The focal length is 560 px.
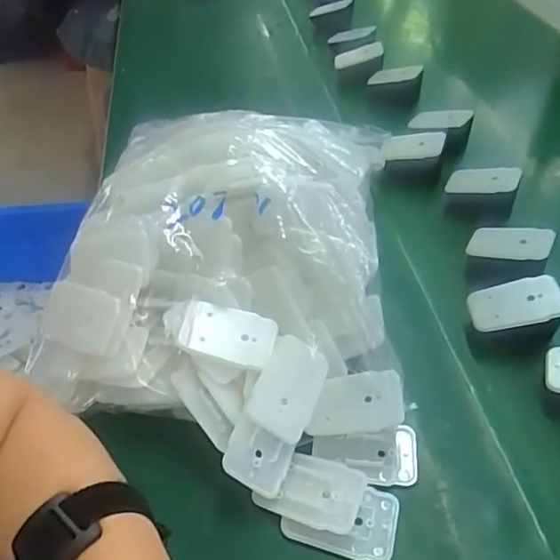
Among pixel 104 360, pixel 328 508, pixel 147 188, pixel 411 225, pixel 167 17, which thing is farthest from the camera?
pixel 167 17

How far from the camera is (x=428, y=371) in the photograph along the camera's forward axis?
430 mm

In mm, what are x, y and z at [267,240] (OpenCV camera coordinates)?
(-10, -31, 436)

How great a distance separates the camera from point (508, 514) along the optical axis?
1.133 ft

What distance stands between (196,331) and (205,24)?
0.835 metres

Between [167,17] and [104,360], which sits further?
[167,17]

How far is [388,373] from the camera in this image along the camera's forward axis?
38.3cm

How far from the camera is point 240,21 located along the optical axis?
0.945 metres

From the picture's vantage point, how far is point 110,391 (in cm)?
38.6

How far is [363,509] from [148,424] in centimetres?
16.3

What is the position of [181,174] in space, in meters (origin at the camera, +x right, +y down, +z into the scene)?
(-0.078, -0.083, 0.439)

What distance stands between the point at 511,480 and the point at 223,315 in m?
0.223

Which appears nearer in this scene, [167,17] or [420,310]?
[420,310]

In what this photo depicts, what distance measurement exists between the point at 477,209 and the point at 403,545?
0.336 m

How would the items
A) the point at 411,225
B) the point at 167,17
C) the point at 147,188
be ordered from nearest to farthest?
the point at 147,188
the point at 411,225
the point at 167,17

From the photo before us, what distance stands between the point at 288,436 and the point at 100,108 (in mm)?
1390

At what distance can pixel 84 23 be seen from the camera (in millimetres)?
1337

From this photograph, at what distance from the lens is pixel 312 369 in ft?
1.290

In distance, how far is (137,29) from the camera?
47.07 inches

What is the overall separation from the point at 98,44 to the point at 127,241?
3.773 ft

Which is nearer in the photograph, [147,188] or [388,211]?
[147,188]

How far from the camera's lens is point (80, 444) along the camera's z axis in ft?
1.005

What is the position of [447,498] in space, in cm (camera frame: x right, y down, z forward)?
(10.6, 13.8, 35.2)
